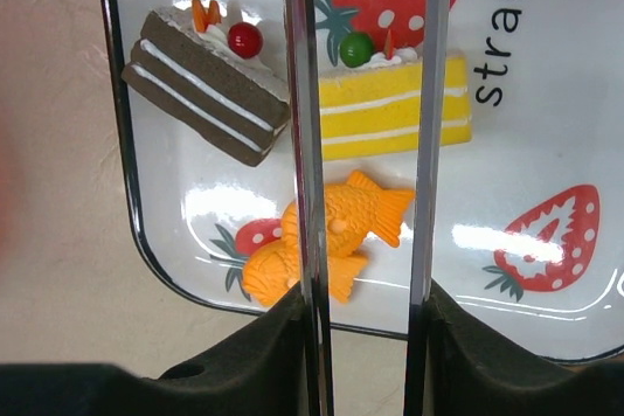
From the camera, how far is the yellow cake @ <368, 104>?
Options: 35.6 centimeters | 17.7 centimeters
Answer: 17.7 centimeters
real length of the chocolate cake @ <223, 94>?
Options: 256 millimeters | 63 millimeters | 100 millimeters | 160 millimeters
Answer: 63 millimeters
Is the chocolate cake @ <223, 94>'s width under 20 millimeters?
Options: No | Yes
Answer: No
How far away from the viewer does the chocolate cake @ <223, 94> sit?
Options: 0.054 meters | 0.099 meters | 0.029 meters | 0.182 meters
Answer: 0.182 meters
